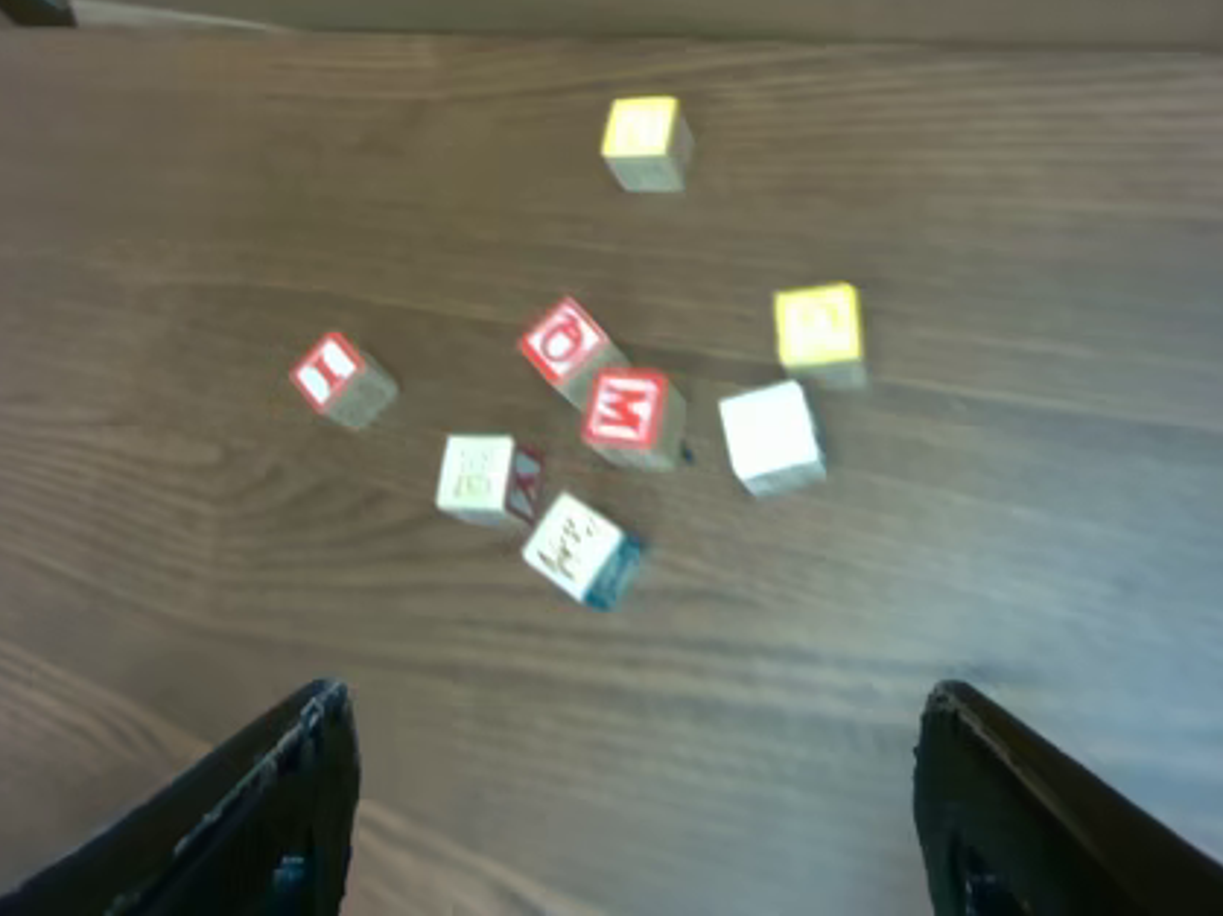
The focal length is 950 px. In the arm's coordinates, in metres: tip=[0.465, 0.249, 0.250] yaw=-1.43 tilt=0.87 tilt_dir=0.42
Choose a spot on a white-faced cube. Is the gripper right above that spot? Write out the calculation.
White-faced cube: at (772, 439)
Spot straight below the gripper: (871, 766)
Error right in the image ~ -0.023 m
Error up in the image ~ 0.109 m
Image right, in the arm's axes = (cos(yaw), sin(yaw)) = (cos(-1.43), sin(-1.43)) = (0.140, -0.990)
Image up, in the arm's axes = (-sin(yaw), cos(yaw)) = (0.990, 0.140)
Move = error right * image right + error up * image up = -0.023 * (0.140, -0.990) + 0.109 * (0.990, 0.140) = (0.105, 0.038) m
Target = tip + move = (0.465, 0.249) + (0.105, 0.038) = (0.570, 0.287) m
Distance to move = sqrt(0.105**2 + 0.038**2) = 0.112 m
Lined up (within 0.02 m)? 0.112 >= 0.02, so no
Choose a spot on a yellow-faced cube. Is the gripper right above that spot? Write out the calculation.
Yellow-faced cube: at (649, 132)
Spot straight below the gripper: (871, 766)
Error right in the image ~ -0.069 m
Error up in the image ~ 0.255 m
Image right, in the arm's axes = (cos(yaw), sin(yaw)) = (cos(-1.43), sin(-1.43)) = (0.140, -0.990)
Image up, in the arm's axes = (-sin(yaw), cos(yaw)) = (0.990, 0.140)
Move = error right * image right + error up * image up = -0.069 * (0.140, -0.990) + 0.255 * (0.990, 0.140) = (0.243, 0.104) m
Target = tip + move = (0.465, 0.249) + (0.243, 0.104) = (0.708, 0.353) m
Distance to move = sqrt(0.243**2 + 0.104**2) = 0.264 m
Lined up (within 0.02 m)? 0.264 >= 0.02, so no
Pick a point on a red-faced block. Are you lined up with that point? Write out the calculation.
Red-faced block: at (570, 348)
Spot straight below the gripper: (871, 766)
Error right in the image ~ -0.102 m
Error up in the image ~ 0.157 m
Image right, in the arm's axes = (cos(yaw), sin(yaw)) = (cos(-1.43), sin(-1.43)) = (0.140, -0.990)
Image up, in the arm's axes = (-sin(yaw), cos(yaw)) = (0.990, 0.140)
Move = error right * image right + error up * image up = -0.102 * (0.140, -0.990) + 0.157 * (0.990, 0.140) = (0.141, 0.123) m
Target = tip + move = (0.465, 0.249) + (0.141, 0.123) = (0.606, 0.372) m
Distance to move = sqrt(0.141**2 + 0.123**2) = 0.187 m
Lined up (within 0.02 m)? 0.187 >= 0.02, so no
